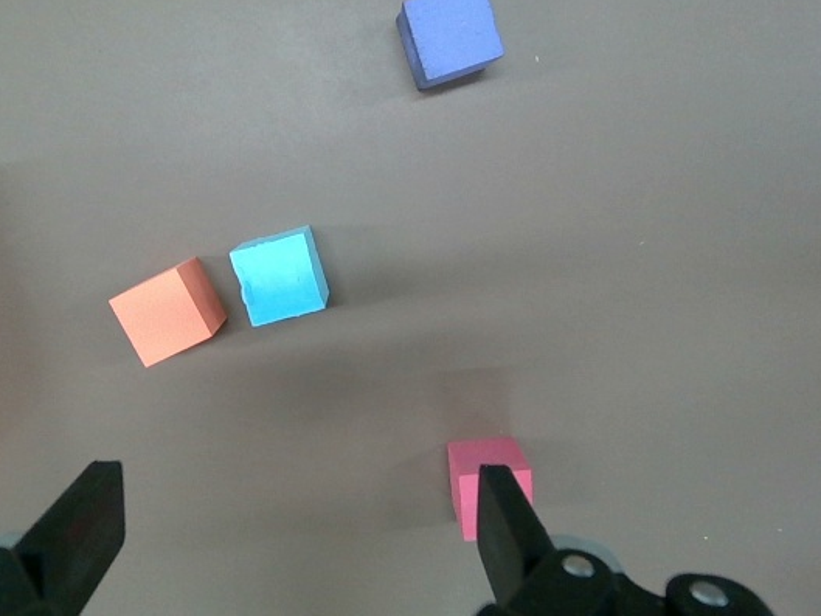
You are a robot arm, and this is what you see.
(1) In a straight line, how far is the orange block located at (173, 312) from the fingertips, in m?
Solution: 0.317
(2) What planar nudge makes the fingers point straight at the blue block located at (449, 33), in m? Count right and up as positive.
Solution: [0.086, 0.192]
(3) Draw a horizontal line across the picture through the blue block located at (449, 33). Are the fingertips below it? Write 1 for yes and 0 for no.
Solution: 1
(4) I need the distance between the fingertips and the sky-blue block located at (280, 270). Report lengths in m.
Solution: 0.291
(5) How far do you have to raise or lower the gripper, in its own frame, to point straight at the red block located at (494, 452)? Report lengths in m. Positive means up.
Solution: -0.139
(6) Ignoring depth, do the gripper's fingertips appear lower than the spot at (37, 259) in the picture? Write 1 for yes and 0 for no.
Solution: 1
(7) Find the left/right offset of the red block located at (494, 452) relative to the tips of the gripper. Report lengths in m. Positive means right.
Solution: 0.139
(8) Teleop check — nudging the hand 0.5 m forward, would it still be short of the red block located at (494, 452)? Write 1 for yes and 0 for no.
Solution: 0
